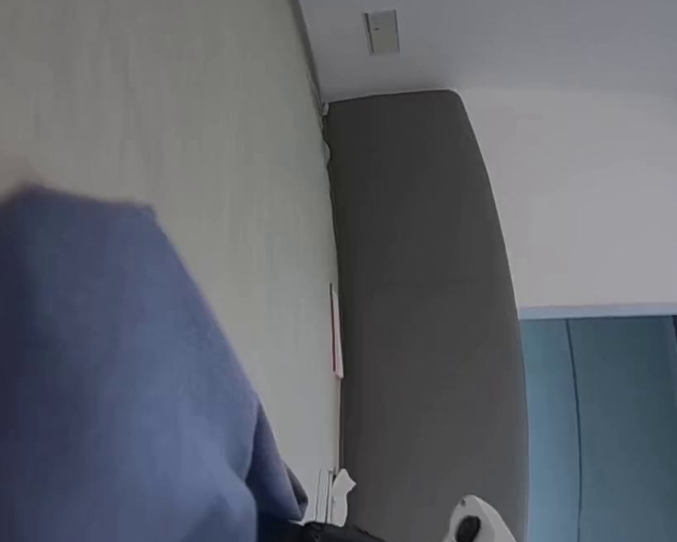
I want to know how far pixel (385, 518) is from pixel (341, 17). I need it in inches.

56.4 inches

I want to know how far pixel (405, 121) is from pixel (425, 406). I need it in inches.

36.9 inches

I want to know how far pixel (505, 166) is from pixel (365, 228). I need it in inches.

22.2 inches

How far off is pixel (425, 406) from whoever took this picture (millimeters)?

1175 millimeters

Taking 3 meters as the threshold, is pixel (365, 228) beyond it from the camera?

No

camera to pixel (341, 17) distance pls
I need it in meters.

1.392 meters

